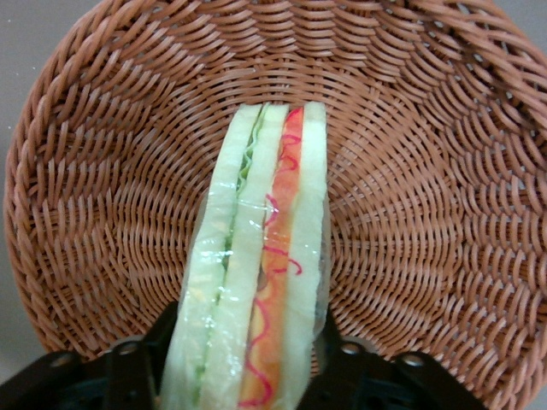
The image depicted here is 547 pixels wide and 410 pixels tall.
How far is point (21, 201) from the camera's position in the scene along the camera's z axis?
0.562ft

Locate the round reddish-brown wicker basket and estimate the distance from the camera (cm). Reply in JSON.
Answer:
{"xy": [409, 171], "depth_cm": 19.2}

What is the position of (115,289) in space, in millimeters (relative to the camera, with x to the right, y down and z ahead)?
(-107, 53, 221)

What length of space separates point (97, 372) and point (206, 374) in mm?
34

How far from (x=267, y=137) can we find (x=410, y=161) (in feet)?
0.291

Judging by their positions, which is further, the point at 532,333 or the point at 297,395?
the point at 532,333

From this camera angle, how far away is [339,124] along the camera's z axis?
7.50 inches

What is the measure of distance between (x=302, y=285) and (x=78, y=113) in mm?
143

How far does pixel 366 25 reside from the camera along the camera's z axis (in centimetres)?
15.4

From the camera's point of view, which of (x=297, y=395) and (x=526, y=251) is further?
(x=526, y=251)

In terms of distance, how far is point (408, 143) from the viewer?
0.187 metres

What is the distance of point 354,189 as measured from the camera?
0.650 ft

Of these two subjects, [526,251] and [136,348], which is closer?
[136,348]

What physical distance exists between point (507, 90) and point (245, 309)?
0.140 m

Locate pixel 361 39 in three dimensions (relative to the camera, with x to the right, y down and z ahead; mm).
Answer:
(42, -84, 163)

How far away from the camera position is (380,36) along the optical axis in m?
0.157

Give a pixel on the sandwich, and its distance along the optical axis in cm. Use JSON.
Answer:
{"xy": [255, 255], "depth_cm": 12.8}

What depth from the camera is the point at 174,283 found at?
0.720 feet

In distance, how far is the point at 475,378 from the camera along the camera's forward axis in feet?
0.596
